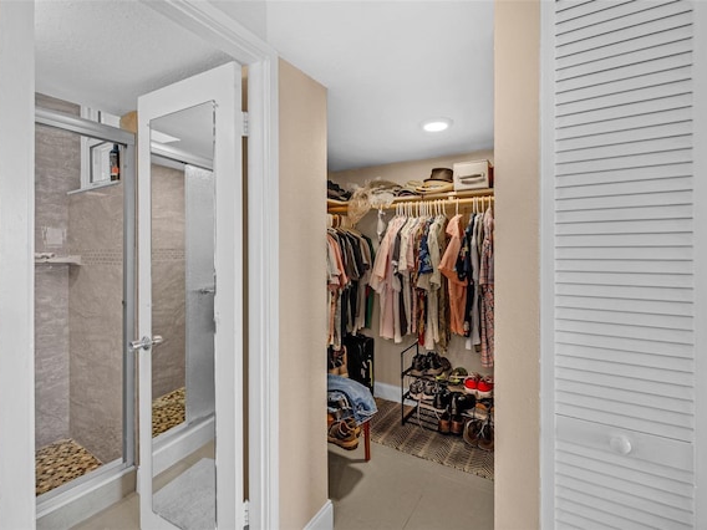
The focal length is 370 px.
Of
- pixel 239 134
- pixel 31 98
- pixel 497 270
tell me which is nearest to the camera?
pixel 31 98

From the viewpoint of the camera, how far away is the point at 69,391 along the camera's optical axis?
2.46 meters

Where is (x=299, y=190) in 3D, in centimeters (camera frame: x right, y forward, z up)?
(-24, 165, 33)

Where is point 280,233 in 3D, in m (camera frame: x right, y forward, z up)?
(-0.30, 1.55, 0.13)

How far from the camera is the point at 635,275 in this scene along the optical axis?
836 mm

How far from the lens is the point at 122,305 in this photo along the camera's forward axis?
212cm

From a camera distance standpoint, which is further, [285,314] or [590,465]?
[285,314]

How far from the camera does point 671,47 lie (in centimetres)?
78

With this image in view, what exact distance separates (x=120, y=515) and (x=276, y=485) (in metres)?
1.07

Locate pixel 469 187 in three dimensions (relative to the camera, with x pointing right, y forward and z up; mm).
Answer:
(868, 2721, 579)

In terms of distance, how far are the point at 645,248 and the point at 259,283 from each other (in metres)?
1.23

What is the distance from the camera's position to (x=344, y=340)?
3397 millimetres

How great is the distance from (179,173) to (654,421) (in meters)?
1.83

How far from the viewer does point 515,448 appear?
1.01m

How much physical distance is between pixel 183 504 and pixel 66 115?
75.1 inches

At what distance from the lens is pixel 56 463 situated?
7.29ft

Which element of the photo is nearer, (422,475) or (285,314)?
(285,314)

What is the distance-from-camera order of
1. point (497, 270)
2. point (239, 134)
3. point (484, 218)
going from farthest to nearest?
point (484, 218), point (239, 134), point (497, 270)

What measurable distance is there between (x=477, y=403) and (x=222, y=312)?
6.84ft

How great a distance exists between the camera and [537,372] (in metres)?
0.97

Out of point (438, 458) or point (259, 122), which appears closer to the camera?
point (259, 122)

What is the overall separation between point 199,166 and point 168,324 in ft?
2.38

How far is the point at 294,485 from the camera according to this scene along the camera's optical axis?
163 cm
